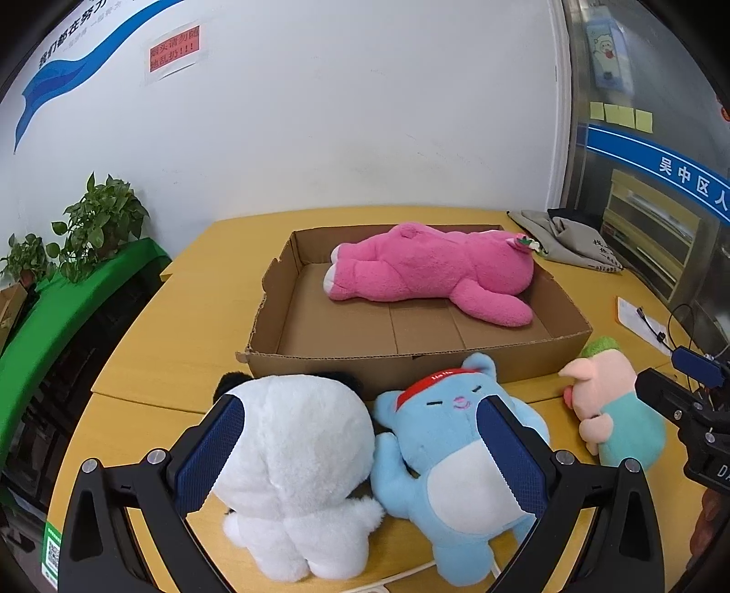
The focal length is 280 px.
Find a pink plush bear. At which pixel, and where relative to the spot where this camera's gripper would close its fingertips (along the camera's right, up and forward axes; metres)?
(429, 274), offset (0.102, 0.094, 0.279)

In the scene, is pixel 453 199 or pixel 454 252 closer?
pixel 454 252

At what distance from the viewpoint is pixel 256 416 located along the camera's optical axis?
182 millimetres

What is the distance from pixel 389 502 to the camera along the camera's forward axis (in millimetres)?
196

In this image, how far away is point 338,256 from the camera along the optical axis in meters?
0.494

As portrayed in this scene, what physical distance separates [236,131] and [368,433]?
3.182 ft

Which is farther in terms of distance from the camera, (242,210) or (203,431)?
(242,210)

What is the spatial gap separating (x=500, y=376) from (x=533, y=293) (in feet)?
0.695

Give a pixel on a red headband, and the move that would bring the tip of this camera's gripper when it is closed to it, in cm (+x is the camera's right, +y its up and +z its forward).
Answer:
(433, 380), offset (6.5, -2.6, 11.3)

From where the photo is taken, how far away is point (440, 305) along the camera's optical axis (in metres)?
0.456

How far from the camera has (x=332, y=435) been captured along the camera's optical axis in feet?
0.607

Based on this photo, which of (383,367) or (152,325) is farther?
(152,325)

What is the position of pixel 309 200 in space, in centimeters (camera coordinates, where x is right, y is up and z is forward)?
(-18.2, 39.3, 90.2)

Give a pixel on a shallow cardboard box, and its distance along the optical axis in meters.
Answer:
[402, 367], 0.276 meters

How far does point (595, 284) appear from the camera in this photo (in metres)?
0.518

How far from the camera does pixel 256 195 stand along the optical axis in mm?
879

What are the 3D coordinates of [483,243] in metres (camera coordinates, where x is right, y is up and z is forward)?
(0.197, 0.114, 0.413)

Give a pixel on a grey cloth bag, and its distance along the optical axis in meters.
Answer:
[570, 242], 0.594 meters

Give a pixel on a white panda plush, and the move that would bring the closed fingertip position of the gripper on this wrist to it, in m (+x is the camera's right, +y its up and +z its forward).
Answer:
(297, 461), offset (-0.043, -0.064, 0.036)

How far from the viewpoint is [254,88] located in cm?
63.1

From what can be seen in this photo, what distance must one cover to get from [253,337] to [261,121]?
79.9 cm

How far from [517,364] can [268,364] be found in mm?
284
